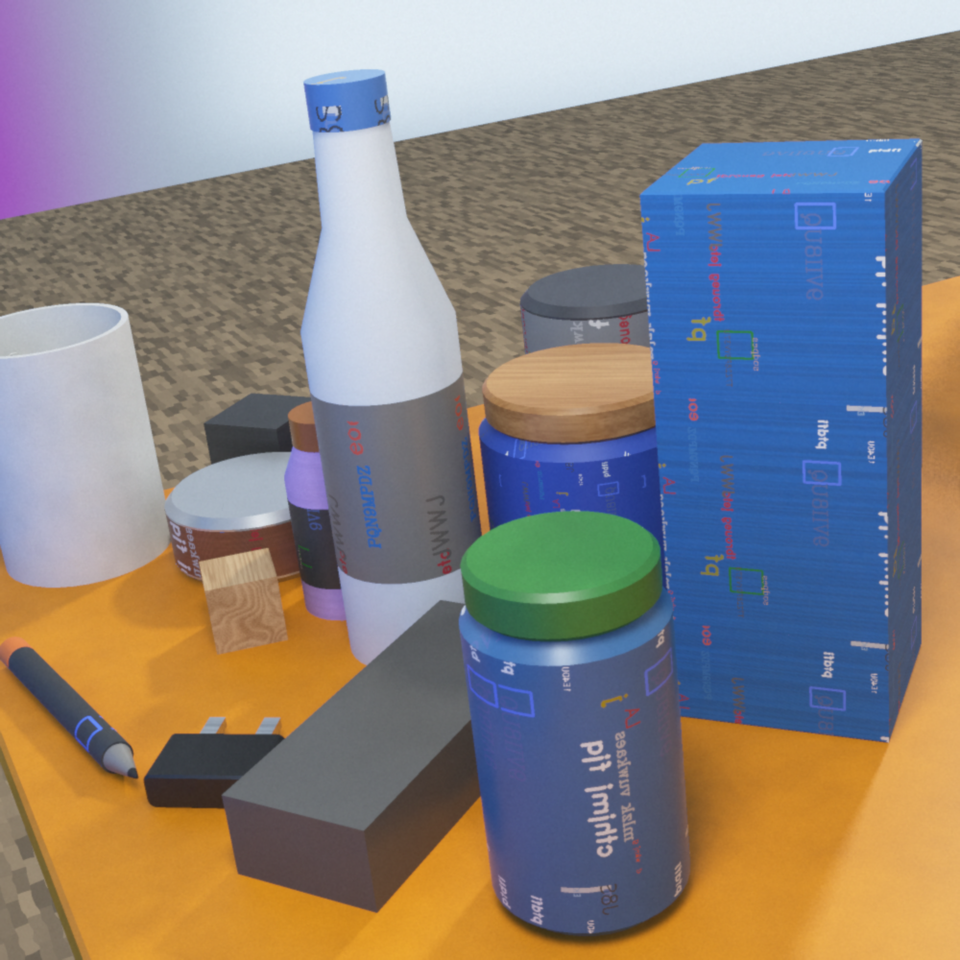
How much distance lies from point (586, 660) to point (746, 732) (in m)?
0.157

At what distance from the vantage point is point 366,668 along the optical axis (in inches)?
22.80

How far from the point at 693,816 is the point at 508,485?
15.8cm

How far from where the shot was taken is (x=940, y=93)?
17.031 feet

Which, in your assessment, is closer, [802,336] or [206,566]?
[802,336]

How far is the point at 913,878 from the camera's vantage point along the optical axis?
0.486 metres

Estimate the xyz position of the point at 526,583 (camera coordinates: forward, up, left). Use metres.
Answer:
(0.438, -0.029, -0.013)

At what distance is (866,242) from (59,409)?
0.385 metres

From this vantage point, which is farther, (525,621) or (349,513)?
(349,513)

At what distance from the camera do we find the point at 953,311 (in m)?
0.975

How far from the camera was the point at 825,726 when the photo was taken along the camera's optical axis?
22.07 inches

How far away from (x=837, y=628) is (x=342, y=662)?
21.0 centimetres

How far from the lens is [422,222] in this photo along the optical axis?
14.182 ft

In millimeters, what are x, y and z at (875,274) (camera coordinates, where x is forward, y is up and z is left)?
(489, 64, -122)

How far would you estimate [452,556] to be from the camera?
0.623 meters

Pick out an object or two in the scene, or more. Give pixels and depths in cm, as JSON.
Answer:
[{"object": "jar", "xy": [576, 720], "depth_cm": 44.1}, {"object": "marker", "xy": [69, 708], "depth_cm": 61.5}]

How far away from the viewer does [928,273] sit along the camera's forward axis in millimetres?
3402

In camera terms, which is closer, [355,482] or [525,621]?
[525,621]
